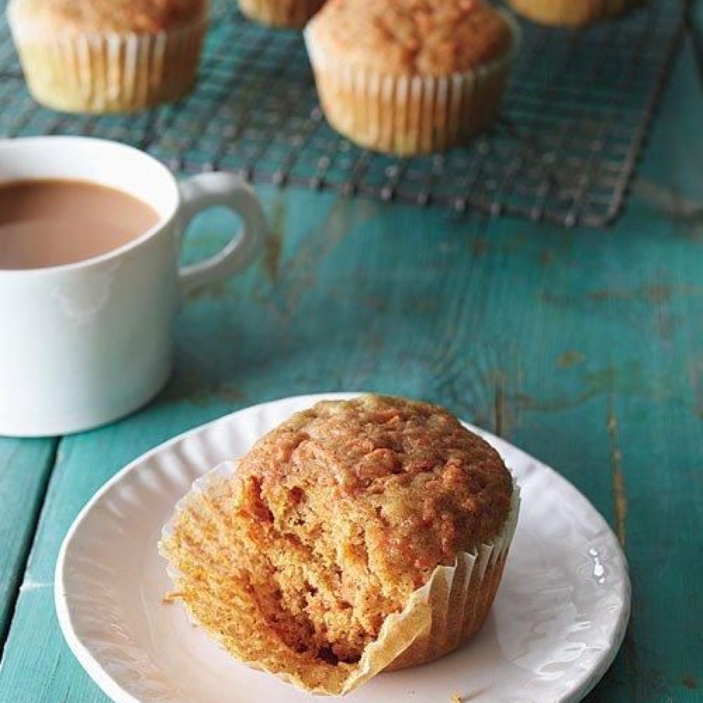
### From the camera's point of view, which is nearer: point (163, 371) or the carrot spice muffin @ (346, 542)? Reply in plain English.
In the depth comparison of point (163, 371) and the carrot spice muffin @ (346, 542), the closer one is the carrot spice muffin @ (346, 542).

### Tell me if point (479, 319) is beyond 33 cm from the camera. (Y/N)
Y

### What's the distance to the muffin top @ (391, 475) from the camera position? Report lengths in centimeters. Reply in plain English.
The estimated depth of the muffin top @ (391, 475) from the camera is 53.8 cm.

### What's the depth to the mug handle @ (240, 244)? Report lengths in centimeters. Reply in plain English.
Along the camera's viewing axis, the mug handle @ (240, 244) is 70.2 cm out.

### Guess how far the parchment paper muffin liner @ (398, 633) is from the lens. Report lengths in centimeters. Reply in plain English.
The z-distance from the camera to the parchment paper muffin liner @ (398, 633) is 51.5 cm.

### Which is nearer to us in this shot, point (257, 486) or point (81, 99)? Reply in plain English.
Of point (257, 486) and point (81, 99), nearest the camera position is point (257, 486).

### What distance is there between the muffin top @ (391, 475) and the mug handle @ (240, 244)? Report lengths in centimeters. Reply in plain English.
A straight line from the muffin top @ (391, 475) to the mug handle @ (240, 244) would be 18.3 cm long.

